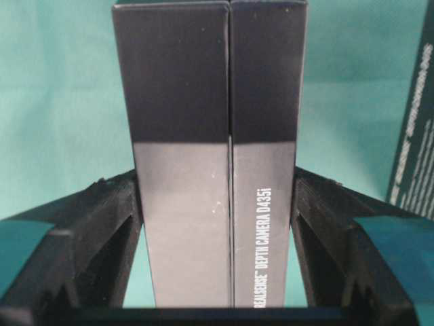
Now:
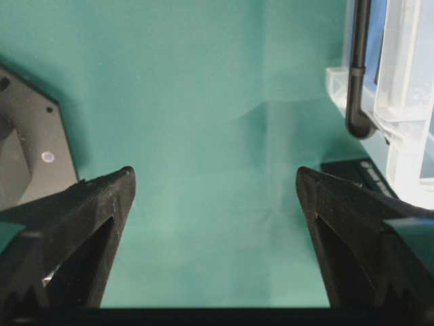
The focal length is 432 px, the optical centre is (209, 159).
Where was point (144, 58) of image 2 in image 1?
out of view
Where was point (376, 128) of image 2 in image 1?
out of view
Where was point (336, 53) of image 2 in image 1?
out of view
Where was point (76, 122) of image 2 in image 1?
out of view
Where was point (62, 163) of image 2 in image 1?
out of view
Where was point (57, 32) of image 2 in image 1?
out of view
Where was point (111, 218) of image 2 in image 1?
on the gripper
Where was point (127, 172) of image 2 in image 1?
on the gripper
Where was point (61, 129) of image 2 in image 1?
out of view
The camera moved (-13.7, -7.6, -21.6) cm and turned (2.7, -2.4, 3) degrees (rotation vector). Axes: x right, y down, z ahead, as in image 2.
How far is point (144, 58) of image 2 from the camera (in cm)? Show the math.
In image 1: out of view, so can't triangulate
Depth ≈ 36.9 cm
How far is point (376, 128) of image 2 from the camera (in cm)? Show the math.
In image 1: out of view, so can't triangulate
Depth ≈ 28.1 cm
